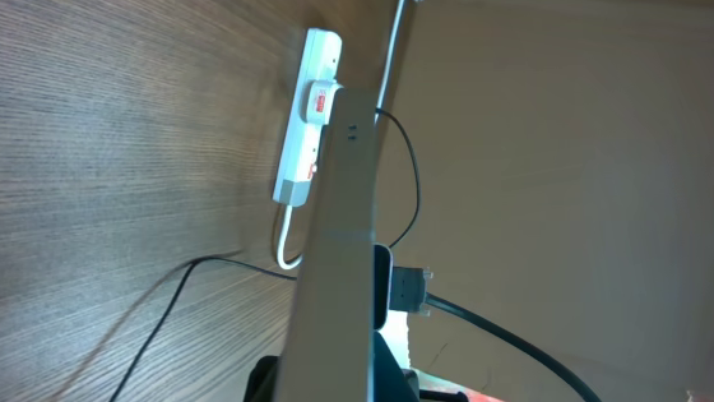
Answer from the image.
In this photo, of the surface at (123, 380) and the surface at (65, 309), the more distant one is the surface at (123, 380).
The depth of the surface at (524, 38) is 0.760 meters.
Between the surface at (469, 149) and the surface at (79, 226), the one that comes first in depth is the surface at (79, 226).
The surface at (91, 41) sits 0.231 meters from the camera.
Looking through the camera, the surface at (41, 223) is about 0.231 meters away.
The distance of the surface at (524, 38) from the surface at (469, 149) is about 0.218 meters.
